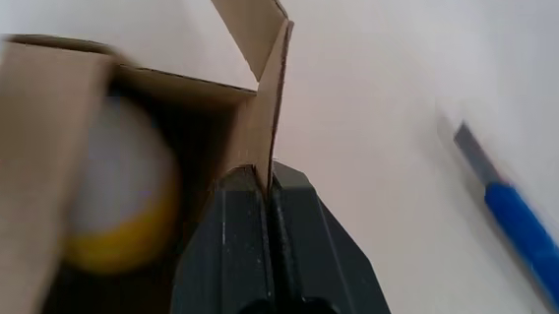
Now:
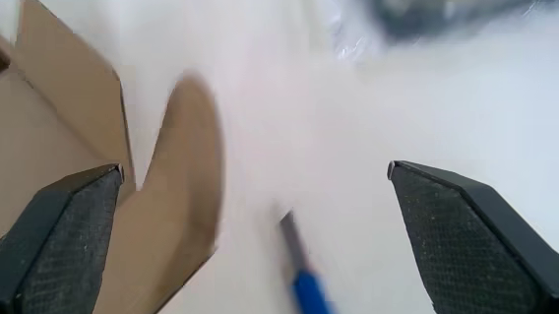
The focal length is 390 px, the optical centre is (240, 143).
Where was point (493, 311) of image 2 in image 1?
on the gripper
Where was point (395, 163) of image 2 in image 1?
on the gripper
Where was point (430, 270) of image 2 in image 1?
on the gripper
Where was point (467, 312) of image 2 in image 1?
on the gripper
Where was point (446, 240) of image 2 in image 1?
on the gripper
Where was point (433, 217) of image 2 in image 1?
on the gripper
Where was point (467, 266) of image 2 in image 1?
on the gripper
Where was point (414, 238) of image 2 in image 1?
on the gripper
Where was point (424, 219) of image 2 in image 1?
on the gripper
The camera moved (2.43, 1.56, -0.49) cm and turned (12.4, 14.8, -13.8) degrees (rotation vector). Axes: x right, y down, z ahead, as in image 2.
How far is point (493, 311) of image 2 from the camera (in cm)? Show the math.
In image 1: it moves with the camera, so can't triangulate
Depth ≈ 6.3 cm
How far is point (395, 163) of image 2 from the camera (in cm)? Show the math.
In image 1: it moves with the camera, so can't triangulate
Depth ≈ 10.2 cm
